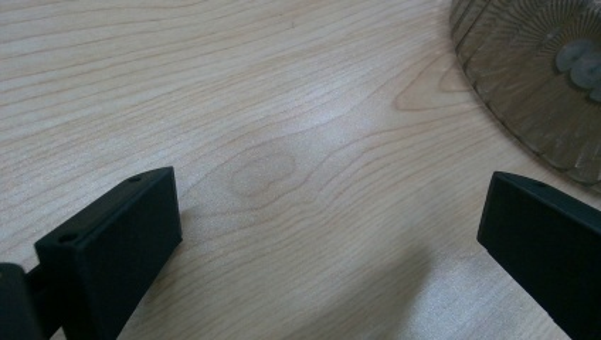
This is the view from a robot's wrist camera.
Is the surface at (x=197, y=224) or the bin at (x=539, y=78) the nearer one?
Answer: the surface at (x=197, y=224)
